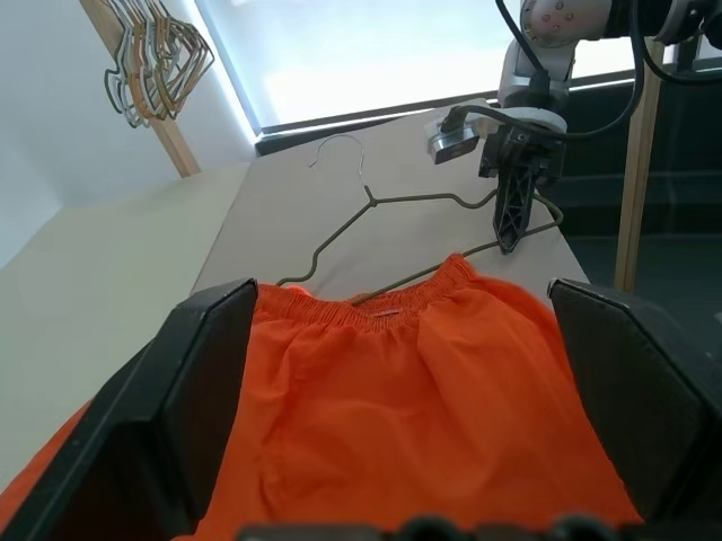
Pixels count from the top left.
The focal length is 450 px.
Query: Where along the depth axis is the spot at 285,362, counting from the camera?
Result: 35.7 centimetres
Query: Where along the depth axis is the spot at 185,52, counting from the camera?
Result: 85.0 centimetres
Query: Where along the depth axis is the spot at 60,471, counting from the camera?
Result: 5.5 centimetres
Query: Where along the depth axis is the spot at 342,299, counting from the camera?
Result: 44.4 centimetres
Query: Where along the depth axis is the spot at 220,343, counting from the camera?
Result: 7.8 centimetres
